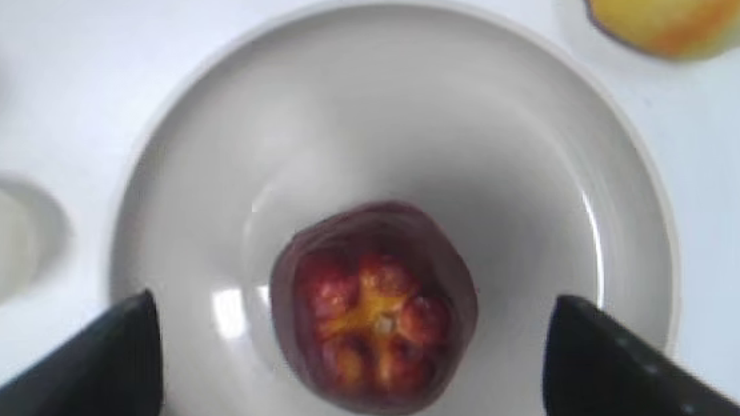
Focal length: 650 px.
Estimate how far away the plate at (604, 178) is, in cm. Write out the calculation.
Actual span ≈ 21.9 cm
Edge pixels: (112, 255), (674, 255)
Apparent span = 674 − 112 = 562 px
Distance from the camera = focal length × actual span / apparent span = 650 × 21.9 / 562 = 25.3 cm
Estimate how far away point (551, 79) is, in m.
0.262
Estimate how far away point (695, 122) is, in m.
0.274
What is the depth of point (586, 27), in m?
0.272
